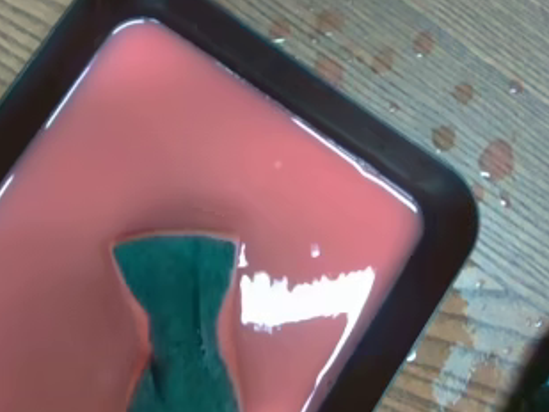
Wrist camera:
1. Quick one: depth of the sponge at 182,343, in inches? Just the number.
8.9
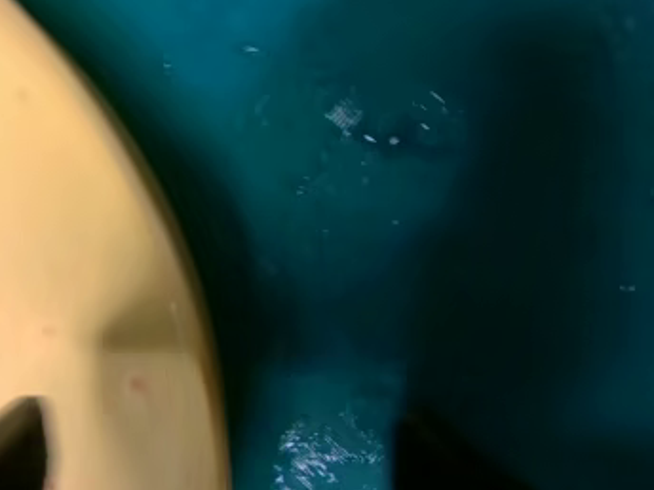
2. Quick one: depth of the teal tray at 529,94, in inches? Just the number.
3.3
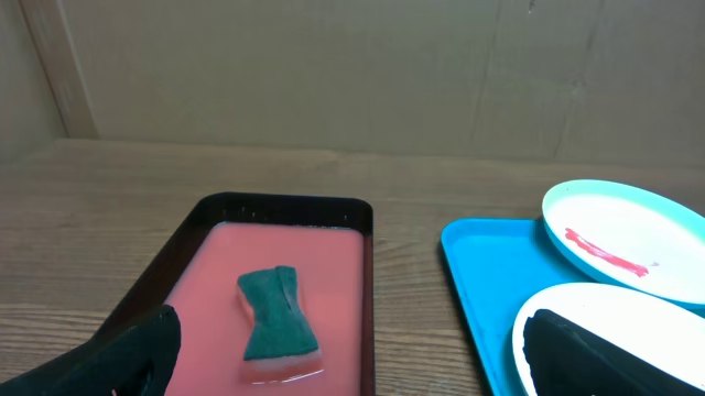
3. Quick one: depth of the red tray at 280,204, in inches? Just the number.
15.7
